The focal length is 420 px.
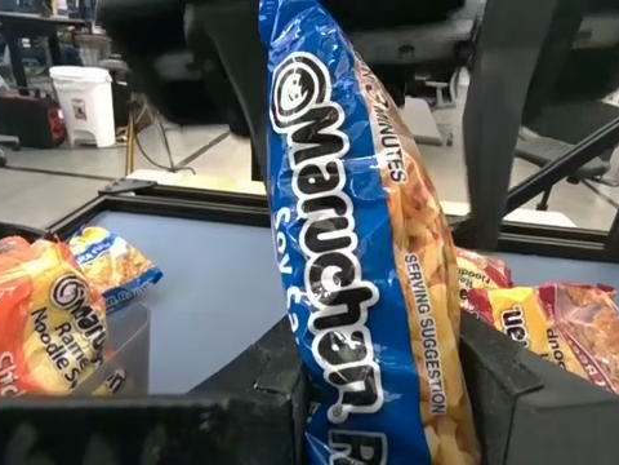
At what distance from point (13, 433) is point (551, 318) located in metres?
0.302

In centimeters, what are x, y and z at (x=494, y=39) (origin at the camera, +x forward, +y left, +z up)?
(11.6, -5.3, 5.5)

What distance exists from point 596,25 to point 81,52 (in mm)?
4753

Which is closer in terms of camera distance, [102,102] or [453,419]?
[453,419]

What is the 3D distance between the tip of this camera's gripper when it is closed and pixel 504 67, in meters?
0.078

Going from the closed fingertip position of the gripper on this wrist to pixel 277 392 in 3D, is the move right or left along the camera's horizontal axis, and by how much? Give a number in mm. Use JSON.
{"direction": "left", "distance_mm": 22}

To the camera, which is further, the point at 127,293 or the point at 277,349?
the point at 127,293

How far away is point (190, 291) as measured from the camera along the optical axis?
0.436 metres

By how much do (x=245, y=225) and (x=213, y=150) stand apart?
3.177 metres

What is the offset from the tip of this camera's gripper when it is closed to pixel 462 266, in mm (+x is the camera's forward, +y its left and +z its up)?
(316, -142, -15)

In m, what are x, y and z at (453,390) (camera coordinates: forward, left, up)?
(0.067, -0.024, -0.026)

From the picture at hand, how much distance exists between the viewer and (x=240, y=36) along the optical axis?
0.123 m

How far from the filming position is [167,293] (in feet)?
1.407

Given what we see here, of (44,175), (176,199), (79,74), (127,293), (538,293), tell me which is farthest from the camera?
(79,74)

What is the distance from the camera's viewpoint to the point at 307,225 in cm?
7.4

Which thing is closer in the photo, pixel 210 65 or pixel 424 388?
pixel 424 388

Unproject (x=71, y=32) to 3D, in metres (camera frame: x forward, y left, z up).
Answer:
(3.821, 2.101, 1.764)

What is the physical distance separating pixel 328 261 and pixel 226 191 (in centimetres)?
59.4

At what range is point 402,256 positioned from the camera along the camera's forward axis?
7.0cm

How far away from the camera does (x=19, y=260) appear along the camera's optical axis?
24.5 cm

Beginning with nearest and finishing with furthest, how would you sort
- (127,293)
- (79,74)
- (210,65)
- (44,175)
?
(210,65)
(127,293)
(44,175)
(79,74)

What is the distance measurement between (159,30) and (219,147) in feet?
12.057

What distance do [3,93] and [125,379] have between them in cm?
400.8

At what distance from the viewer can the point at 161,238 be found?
1.746 ft

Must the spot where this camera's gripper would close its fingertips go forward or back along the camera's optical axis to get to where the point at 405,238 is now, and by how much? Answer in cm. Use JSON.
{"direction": "back", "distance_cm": 3.7}

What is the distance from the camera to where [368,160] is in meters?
0.073

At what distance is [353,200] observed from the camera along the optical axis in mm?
72
